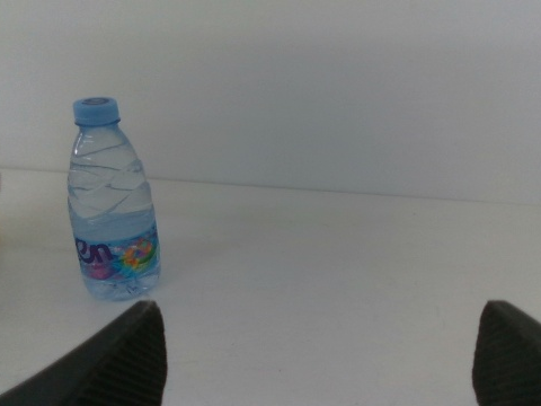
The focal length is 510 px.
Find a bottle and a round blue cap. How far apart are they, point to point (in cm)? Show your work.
Bottle: pixel (109, 191), depth: about 39.6 cm
Round blue cap: pixel (95, 108), depth: about 38.1 cm
Difference in the image plane: about 6.1 cm
Depth difference = 39.6 - 38.1 = 1.5 cm
Straight-line distance = sqrt(difference in the image plane^2 + depth difference^2) = sqrt(6.1^2 + 1.5^2) = 6.3 cm
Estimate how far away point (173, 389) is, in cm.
34.9
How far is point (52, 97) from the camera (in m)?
0.656
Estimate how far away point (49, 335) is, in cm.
39.7
